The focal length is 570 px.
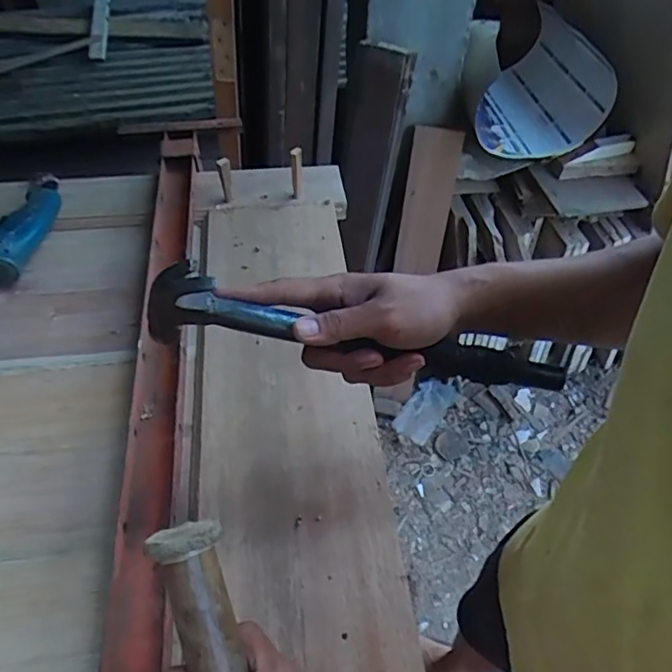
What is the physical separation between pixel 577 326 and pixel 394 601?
11.18 inches

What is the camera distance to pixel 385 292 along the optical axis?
409mm

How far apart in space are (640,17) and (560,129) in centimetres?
27.3

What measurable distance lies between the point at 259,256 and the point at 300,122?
0.44 meters

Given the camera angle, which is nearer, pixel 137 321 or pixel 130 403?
pixel 130 403

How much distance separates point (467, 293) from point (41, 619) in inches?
17.88

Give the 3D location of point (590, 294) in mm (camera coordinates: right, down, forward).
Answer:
(206, -33, 457)

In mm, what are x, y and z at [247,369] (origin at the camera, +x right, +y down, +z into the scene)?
(-101, 39, 645)

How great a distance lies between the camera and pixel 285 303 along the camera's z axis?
0.42 meters

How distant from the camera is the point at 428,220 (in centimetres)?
134.3

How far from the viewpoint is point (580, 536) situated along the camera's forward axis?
336 mm

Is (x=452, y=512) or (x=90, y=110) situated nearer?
(x=452, y=512)

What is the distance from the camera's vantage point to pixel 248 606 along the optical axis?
496 mm

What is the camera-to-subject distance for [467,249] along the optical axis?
4.423 feet

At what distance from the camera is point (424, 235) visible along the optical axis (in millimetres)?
1361

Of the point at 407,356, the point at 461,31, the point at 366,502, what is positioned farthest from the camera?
the point at 461,31

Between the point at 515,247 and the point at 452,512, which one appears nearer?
the point at 515,247

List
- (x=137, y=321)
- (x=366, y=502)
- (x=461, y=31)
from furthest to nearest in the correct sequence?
(x=461, y=31) → (x=137, y=321) → (x=366, y=502)

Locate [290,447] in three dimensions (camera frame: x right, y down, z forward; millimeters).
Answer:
(-48, 117, 596)

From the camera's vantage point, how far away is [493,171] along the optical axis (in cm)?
134.9

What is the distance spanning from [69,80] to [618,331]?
2681mm

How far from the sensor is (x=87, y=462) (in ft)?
1.91

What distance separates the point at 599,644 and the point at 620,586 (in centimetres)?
4.0
